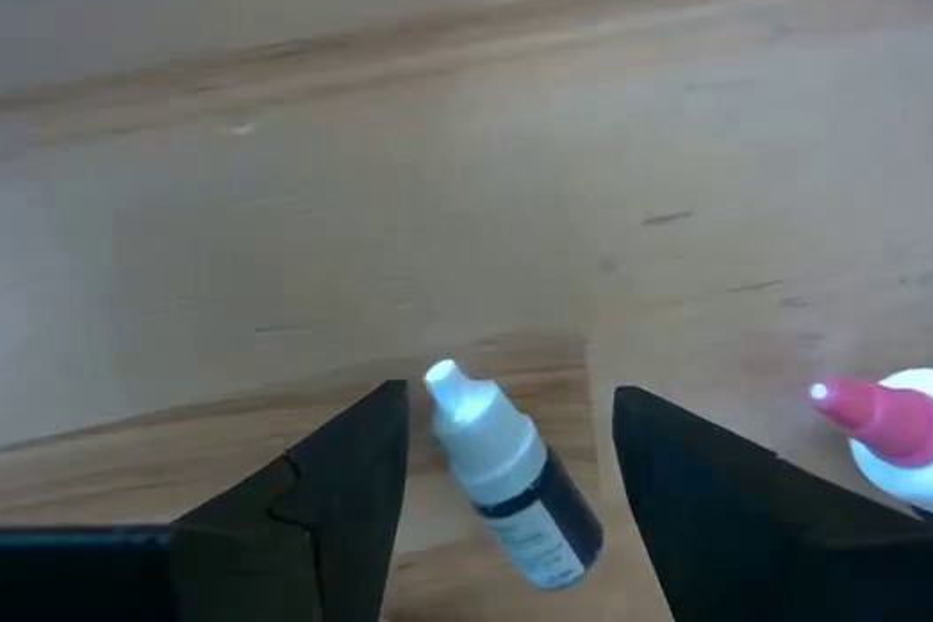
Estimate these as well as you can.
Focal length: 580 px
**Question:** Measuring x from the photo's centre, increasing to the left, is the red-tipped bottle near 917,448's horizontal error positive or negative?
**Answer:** negative

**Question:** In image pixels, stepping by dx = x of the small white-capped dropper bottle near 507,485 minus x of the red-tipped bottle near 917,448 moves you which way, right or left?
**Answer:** left

